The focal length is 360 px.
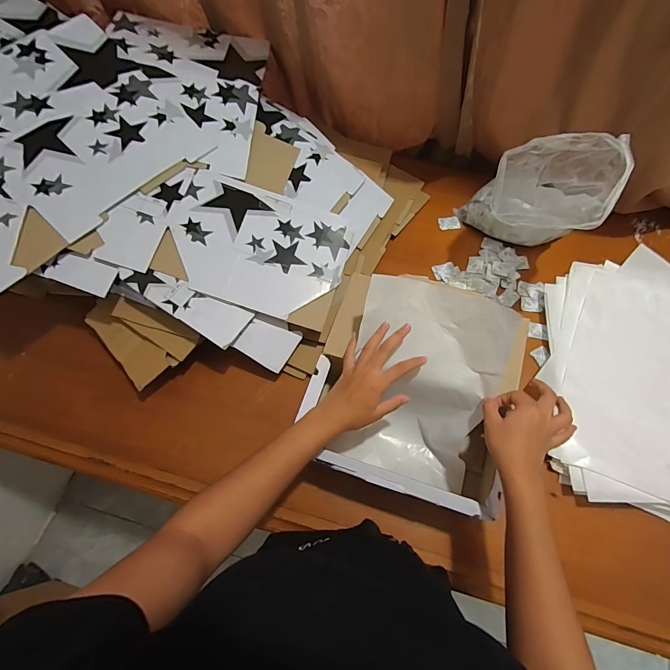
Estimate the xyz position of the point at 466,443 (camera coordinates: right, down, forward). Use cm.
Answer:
(21.0, 17.2, 54.3)

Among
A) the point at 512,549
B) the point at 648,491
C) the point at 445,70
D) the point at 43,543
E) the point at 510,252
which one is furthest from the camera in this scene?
the point at 43,543

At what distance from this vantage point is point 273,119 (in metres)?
0.699

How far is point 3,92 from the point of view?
0.628m

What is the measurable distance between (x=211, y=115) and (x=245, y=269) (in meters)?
0.293

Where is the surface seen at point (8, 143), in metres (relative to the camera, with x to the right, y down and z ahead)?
(-0.494, -0.290, 0.606)

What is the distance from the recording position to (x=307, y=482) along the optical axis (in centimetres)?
54.8

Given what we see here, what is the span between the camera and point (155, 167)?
2.033ft

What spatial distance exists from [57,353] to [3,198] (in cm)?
30.0

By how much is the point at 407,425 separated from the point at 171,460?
15.00 inches

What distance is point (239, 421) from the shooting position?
600 millimetres

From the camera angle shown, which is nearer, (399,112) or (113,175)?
(113,175)

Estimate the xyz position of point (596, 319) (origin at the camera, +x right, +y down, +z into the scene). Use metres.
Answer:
(0.456, -0.024, 0.595)

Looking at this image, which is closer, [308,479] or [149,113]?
[308,479]

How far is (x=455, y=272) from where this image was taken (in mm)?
676

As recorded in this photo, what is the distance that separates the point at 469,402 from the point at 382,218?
0.403 m

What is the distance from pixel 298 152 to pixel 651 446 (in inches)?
30.00

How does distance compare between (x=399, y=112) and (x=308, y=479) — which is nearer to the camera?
(x=308, y=479)

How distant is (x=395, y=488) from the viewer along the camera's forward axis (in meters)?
0.444

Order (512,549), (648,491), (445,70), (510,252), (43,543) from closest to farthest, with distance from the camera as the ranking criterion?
(512,549), (648,491), (445,70), (510,252), (43,543)

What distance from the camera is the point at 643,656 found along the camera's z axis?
38.68 inches

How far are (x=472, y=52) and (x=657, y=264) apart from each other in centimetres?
47.1

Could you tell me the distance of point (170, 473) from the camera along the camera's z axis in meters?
0.587
